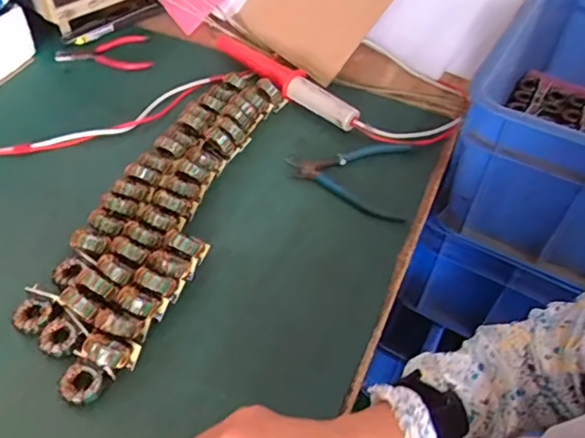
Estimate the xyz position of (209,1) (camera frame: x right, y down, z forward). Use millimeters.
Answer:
(-118, -310, 757)

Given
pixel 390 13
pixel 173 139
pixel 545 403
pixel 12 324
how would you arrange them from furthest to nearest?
pixel 390 13, pixel 173 139, pixel 12 324, pixel 545 403

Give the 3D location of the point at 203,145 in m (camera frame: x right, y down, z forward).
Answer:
(-0.102, -0.084, 0.609)

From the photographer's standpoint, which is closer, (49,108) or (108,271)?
(108,271)

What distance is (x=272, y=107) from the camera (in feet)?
2.200

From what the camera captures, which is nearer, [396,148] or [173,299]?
[173,299]

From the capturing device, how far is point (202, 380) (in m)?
0.449

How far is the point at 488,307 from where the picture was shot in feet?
2.315

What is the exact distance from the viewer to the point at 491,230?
63.2 cm

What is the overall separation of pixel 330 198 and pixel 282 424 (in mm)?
280

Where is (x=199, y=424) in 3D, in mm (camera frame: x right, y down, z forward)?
(-74, 164, 425)

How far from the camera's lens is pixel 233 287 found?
0.511m

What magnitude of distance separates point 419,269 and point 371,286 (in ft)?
0.812

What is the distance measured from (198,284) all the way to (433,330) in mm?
432

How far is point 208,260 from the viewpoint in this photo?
524 mm

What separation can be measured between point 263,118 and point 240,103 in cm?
4.0

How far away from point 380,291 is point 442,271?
23.0 centimetres

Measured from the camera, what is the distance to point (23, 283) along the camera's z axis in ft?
1.639

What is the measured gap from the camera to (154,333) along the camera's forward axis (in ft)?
1.549

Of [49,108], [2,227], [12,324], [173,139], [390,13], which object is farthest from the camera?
[390,13]

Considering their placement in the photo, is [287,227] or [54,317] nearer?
[54,317]

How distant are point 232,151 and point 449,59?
63.6 centimetres

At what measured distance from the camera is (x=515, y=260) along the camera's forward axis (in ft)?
2.052
